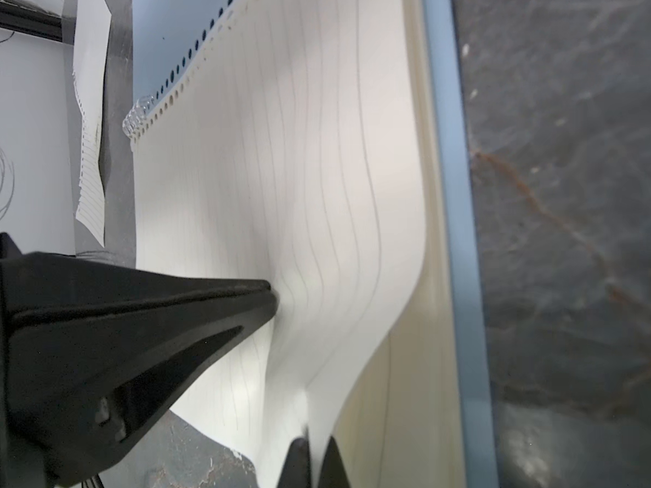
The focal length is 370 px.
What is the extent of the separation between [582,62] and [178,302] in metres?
0.12

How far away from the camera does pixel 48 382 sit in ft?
0.28

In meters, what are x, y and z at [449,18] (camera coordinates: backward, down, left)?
(-0.087, -0.049, -0.029)

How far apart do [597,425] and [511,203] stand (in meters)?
0.04

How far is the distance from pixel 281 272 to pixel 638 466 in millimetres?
101

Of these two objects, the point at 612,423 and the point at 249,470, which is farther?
the point at 249,470

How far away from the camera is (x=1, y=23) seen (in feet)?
2.06

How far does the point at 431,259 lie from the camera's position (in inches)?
3.56

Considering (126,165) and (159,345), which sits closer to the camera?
(159,345)

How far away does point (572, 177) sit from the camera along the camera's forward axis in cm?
7.1

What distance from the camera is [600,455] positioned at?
0.228 ft

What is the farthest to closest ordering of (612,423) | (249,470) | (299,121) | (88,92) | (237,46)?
1. (88,92)
2. (249,470)
3. (237,46)
4. (299,121)
5. (612,423)

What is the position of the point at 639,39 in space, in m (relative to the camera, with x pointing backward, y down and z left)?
(-0.063, -0.032, -0.052)

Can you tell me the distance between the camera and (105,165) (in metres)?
0.39

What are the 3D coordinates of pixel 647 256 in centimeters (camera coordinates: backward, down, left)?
(-6.4, 0.2, -5.4)

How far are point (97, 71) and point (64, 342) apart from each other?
420mm

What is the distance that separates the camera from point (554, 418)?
7.5 cm

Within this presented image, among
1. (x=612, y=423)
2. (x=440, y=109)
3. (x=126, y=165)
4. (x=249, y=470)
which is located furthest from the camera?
(x=126, y=165)

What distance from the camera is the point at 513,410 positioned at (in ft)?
0.27

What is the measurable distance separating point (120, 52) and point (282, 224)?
295mm

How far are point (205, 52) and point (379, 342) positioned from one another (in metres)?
0.15

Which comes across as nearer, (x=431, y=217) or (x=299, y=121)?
(x=431, y=217)

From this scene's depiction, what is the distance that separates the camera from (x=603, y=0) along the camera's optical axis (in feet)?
0.22
